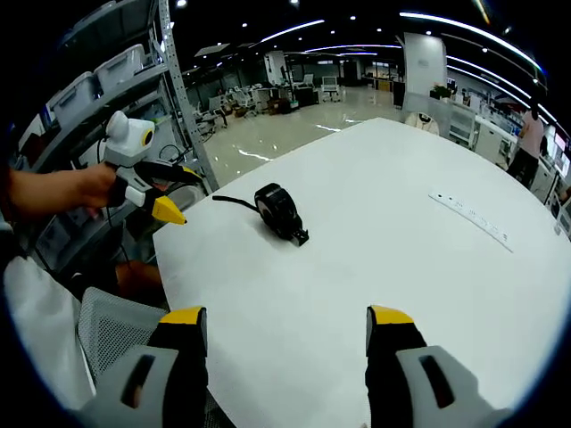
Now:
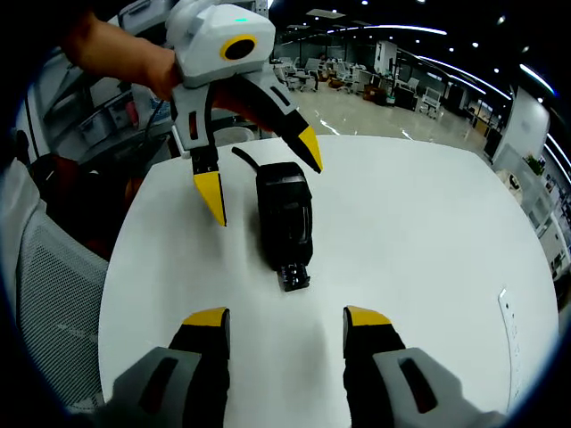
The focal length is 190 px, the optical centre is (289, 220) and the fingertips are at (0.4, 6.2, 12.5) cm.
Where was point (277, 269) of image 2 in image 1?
[289, 238]
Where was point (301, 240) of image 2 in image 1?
[293, 216]
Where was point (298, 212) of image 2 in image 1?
[287, 202]
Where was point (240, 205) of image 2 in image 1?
[245, 224]
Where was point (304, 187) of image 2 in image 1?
[284, 191]
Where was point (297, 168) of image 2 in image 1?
[276, 184]
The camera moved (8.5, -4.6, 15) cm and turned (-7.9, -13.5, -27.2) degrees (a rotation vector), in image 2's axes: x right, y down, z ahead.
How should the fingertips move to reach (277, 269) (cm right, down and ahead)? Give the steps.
In image 1: (289, 238)
Lens distortion: small
With the camera's turn undone = (289, 238) rotated by (7.9, 13.5, 27.2) degrees = (331, 221)
Shift in x = 331 - 277 = 54 px
Pixels from centre = 331 - 289 = 42 px
Depth = (focal length * move right - pixels from centre * move ahead) / shift = (190 * 8.5 - 42 * 15) / 54 = (1615 - 630) / 54 = 985 / 54 = 18.2 cm
Right of the camera: about -1.1 cm
Down from the camera: about 4.9 cm
From the fingertips = (right, down, depth) - fingertips = (-1.1, 4.9, 18.2) - (0.4, 6.2, 12.5) = (-1.5, -1.3, 5.7) cm
Between the fingers? no
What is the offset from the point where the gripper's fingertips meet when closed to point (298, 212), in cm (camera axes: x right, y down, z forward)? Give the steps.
In image 1: (287, 202)
Lens distortion: small
With the camera's turn undone = (287, 202) rotated by (7.9, 13.5, 27.2) degrees = (347, 187)
Shift in x = 347 - 298 = 49 px
Pixels from centre = 347 - 289 = 58 px
Depth = (focal length * move right - pixels from centre * move ahead) / shift = (190 * 8.5 - 58 * 15) / 49 = (1615 - 870) / 49 = 745 / 49 = 15.2 cm
Right of the camera = (x - centre x) * depth / focal length = (298 - 289) * 15.2 / 190 = 0.7 cm
Down from the camera = (y - centre y) * depth / focal length = (212 - 220) * 15.2 / 190 = -0.6 cm
From the fingertips = (right, down, depth) - fingertips = (0.7, -0.6, 15.2) - (0.4, 6.2, 12.5) = (0.3, -6.8, 2.7) cm
Between the fingers? no
